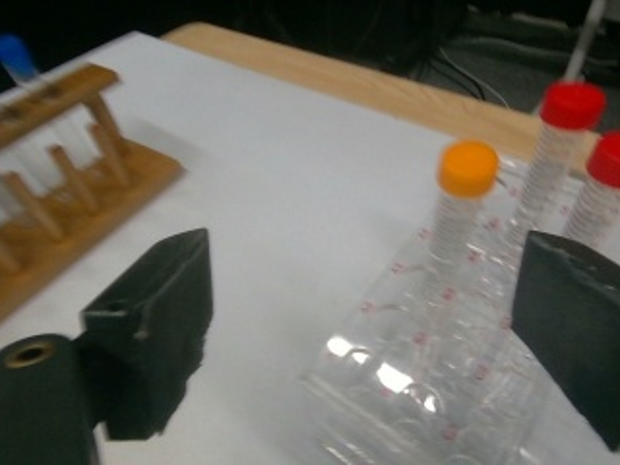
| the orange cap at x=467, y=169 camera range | 6 inches. |
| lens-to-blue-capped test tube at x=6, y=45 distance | 10 inches. |
